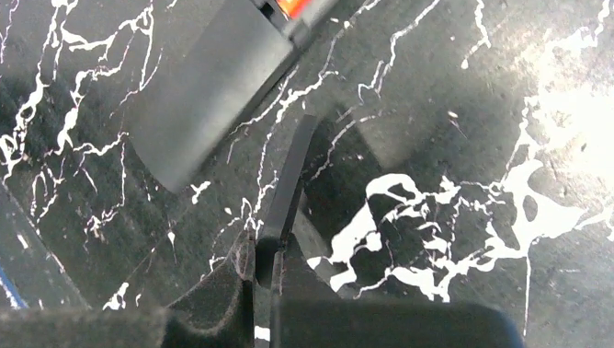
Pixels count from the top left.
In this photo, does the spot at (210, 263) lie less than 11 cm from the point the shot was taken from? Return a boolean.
False
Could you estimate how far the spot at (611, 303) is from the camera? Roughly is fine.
The camera is 14 cm from the spot at (611, 303).
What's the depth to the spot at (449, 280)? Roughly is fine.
I'd say 16 cm.
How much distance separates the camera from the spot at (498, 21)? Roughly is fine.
Roughly 14 cm from the viewpoint.
